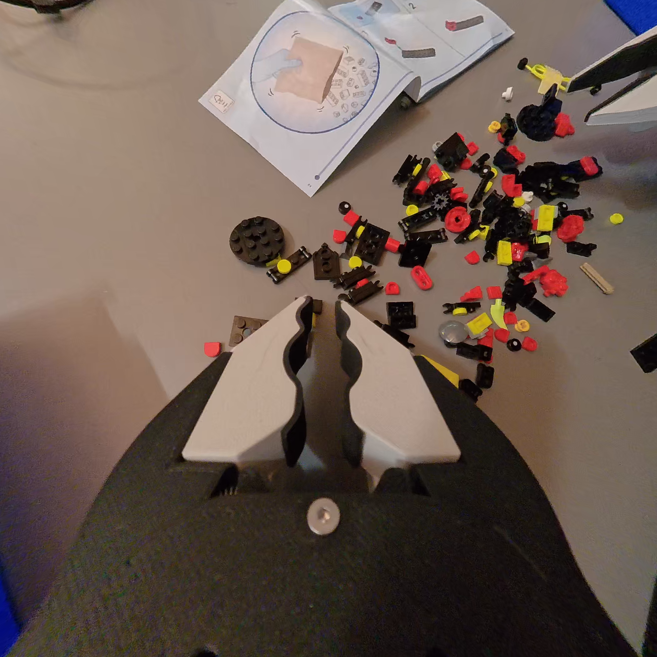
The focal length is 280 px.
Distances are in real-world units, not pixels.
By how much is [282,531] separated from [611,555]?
0.693 feet

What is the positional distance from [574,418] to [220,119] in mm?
294

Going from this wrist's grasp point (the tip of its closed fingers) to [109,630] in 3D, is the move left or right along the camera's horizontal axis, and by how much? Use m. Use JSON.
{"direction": "left", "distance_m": 0.030}

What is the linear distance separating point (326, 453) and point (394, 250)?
0.411 feet

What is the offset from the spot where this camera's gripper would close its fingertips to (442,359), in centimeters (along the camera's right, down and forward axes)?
(6.8, 3.3, 1.2)

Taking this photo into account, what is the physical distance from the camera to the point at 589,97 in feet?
0.775

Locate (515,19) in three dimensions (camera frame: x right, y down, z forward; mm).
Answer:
(168, -277, 247)

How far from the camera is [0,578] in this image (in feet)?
0.376

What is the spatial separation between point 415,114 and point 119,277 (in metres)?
0.231

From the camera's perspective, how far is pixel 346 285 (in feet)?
0.527

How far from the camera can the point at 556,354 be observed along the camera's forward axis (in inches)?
6.90

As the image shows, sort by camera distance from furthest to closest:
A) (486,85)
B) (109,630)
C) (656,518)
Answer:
1. (486,85)
2. (656,518)
3. (109,630)

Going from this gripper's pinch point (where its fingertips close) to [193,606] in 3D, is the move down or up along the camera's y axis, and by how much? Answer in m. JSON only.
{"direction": "down", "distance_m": 0.055}

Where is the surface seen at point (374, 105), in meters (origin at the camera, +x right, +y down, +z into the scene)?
(0.029, -0.143, 0.176)

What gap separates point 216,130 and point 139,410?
0.178 m

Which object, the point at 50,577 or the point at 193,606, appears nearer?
the point at 193,606

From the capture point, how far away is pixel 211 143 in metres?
0.179

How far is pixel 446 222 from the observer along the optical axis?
0.602ft

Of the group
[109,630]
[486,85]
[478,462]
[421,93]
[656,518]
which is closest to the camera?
[109,630]

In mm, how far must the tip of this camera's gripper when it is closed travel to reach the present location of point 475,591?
125

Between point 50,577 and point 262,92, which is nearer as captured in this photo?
point 50,577

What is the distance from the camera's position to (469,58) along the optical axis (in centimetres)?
22.4

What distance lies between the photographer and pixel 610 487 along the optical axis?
0.523 ft

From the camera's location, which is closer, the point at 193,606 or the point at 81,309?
the point at 193,606

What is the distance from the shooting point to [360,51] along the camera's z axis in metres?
0.179

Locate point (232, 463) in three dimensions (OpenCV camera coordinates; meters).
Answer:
(-0.022, 0.031, 0.063)

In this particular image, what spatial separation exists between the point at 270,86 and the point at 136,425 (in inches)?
8.60
